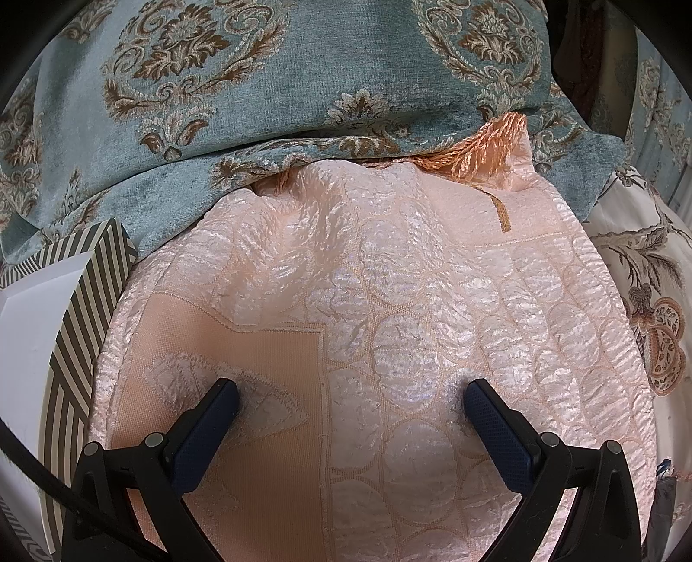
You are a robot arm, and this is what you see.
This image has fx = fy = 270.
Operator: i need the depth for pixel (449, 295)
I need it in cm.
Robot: About 12.4 centimeters.
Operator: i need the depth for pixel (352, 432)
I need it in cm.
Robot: About 9.3 centimeters.
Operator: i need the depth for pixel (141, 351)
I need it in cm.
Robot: About 8.7 centimeters.
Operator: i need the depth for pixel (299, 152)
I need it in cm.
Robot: About 15.3 centimeters.
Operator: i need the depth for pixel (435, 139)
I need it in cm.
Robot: About 17.9 centimeters.
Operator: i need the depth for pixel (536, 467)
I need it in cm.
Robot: About 5.2 centimeters.
